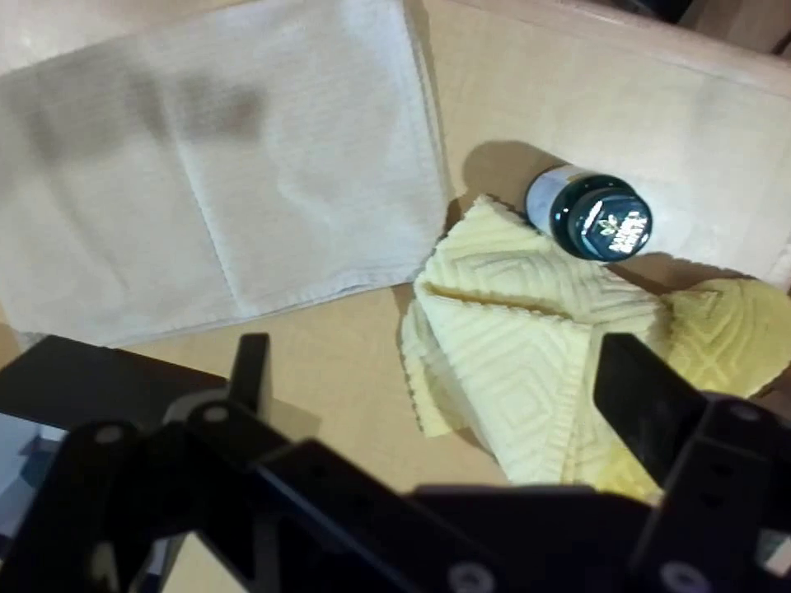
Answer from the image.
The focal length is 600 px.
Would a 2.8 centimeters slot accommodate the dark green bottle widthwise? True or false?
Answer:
False.
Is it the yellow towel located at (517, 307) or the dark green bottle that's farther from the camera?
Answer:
yellow towel
